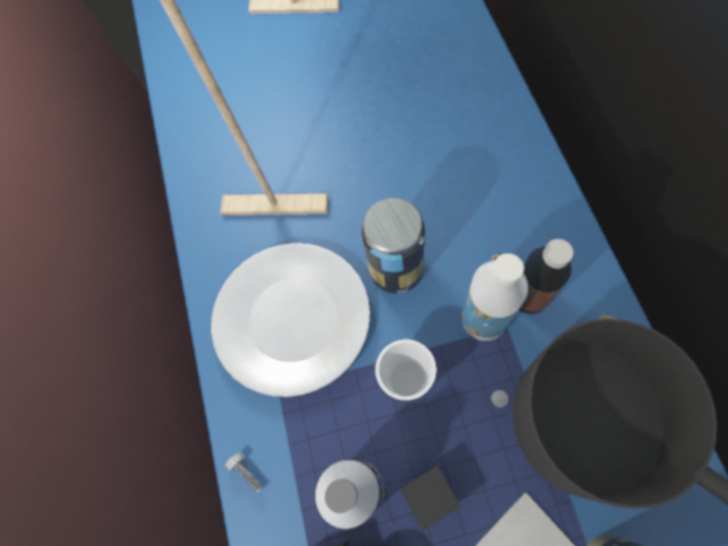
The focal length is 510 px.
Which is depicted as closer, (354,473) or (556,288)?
(354,473)

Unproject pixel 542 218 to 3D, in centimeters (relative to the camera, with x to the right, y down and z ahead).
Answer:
(26.7, -8.2, 75.0)

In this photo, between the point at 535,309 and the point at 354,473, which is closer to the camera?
the point at 354,473

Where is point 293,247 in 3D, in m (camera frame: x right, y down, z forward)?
(-0.100, -0.037, 0.747)

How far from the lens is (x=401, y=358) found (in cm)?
66.5

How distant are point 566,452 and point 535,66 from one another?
96.0 cm

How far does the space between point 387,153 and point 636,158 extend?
0.493 m

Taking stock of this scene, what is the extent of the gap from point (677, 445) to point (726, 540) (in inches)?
5.05

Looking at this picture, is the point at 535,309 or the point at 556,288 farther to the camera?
the point at 535,309

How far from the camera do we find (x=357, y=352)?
0.683m

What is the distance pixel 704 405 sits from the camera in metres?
0.541

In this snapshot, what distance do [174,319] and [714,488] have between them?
3.740ft

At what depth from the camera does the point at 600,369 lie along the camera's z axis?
66.0cm

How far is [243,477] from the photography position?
64.8cm

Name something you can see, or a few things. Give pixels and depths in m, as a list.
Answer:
- plate (289,320): 0.726 m
- jar (394,245): 0.591 m
- bottle (546,275): 0.586 m
- pot (641,433): 0.627 m

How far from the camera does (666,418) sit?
621mm

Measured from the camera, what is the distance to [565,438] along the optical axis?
2.081 feet

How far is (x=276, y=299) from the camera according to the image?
73.8 centimetres
